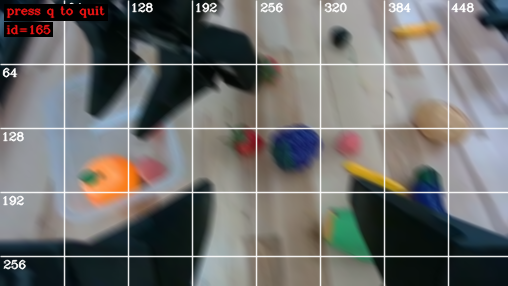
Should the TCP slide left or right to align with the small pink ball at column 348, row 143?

right

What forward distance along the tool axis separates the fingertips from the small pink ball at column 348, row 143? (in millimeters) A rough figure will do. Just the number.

179

